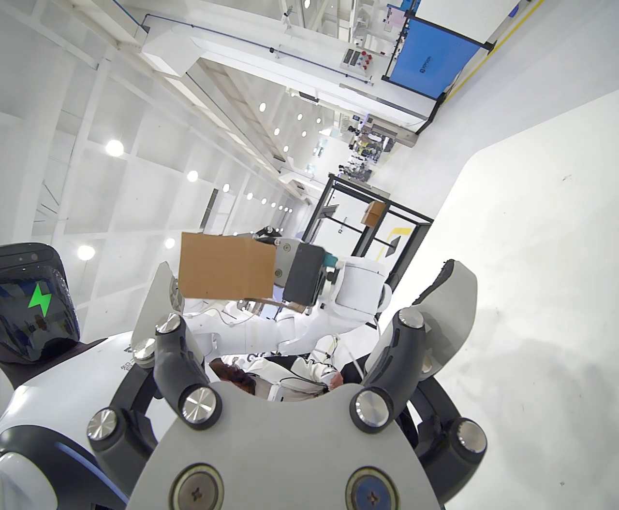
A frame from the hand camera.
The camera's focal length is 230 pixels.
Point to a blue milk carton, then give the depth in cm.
Blue milk carton not visible.

Where in the image do you see a carton, and how far from the camera (in cm)?
(224, 265), 28 centimetres

Looking at this photo, what's the depth of the point at (143, 78)?
Around 291 centimetres.

